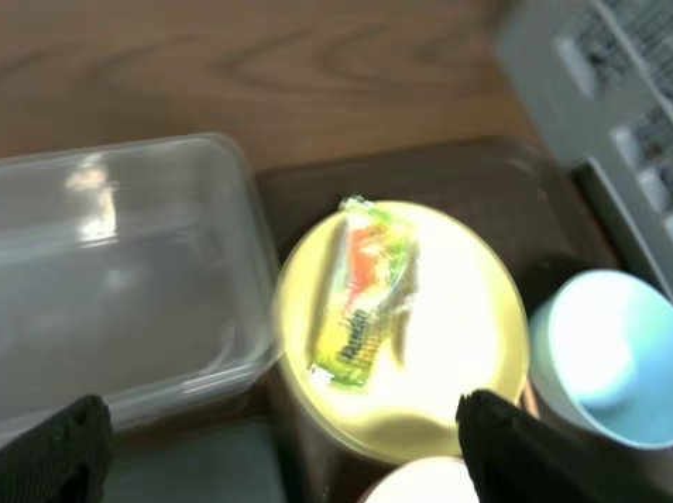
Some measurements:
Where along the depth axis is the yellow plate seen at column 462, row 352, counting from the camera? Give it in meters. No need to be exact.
around 0.34 meters
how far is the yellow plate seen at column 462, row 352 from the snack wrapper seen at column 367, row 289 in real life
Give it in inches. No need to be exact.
around 3 inches
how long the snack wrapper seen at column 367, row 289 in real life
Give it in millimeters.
around 130 millimeters
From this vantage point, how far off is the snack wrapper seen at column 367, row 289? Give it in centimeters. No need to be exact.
around 33 centimeters
